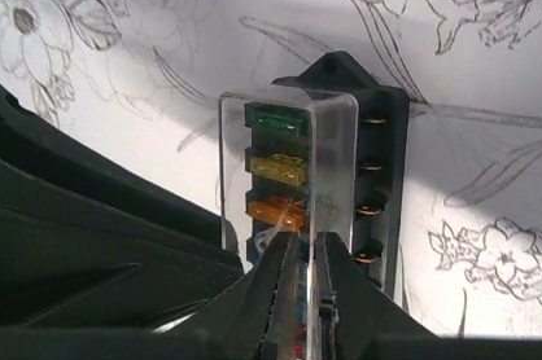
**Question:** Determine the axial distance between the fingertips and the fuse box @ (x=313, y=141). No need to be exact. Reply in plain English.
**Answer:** Still 2 centimeters.

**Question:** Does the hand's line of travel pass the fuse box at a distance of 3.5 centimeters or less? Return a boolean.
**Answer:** True

